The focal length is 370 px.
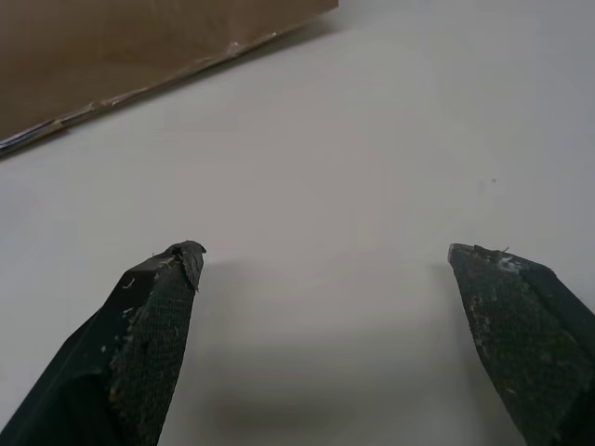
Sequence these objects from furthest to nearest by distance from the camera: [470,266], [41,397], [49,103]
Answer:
[49,103]
[470,266]
[41,397]

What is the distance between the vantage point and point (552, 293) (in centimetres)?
6.8

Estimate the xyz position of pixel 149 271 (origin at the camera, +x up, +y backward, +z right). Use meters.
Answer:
(-0.010, -0.077, -0.031)

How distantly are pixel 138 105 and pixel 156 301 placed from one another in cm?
14.1

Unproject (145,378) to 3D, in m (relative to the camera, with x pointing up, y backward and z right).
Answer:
(-0.028, -0.067, -0.028)

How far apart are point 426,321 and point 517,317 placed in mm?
29

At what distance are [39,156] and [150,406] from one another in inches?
5.70

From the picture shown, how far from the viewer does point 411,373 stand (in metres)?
0.09

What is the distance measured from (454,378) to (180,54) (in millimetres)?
179

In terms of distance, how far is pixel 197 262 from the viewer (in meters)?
0.10

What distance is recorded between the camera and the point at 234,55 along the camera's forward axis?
0.623 feet

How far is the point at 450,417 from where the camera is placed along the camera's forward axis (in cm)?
8.3

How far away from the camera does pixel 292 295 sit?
0.11 meters

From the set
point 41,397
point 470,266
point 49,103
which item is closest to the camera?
point 41,397

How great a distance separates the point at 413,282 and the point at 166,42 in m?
0.16

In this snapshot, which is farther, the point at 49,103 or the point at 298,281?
the point at 49,103

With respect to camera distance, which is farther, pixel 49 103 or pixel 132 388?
pixel 49 103

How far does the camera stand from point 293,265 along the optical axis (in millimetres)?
112

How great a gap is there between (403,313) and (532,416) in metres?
0.04

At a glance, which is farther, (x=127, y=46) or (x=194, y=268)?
(x=127, y=46)

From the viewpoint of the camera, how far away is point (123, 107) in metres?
0.18

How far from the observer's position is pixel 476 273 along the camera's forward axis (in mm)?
86

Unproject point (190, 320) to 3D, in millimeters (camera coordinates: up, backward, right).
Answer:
(-26, -98, -29)
